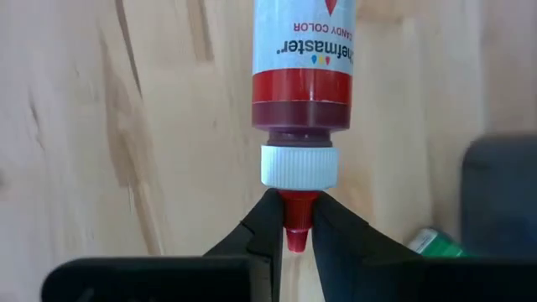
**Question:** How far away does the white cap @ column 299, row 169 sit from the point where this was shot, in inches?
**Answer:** around 3.4in

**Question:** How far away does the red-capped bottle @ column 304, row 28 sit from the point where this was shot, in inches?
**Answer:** around 3.2in

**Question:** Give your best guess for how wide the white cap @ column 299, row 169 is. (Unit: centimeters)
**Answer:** around 1.3cm

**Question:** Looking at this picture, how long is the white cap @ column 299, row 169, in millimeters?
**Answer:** around 26mm

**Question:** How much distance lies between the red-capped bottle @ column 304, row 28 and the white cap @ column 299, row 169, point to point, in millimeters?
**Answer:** around 43mm

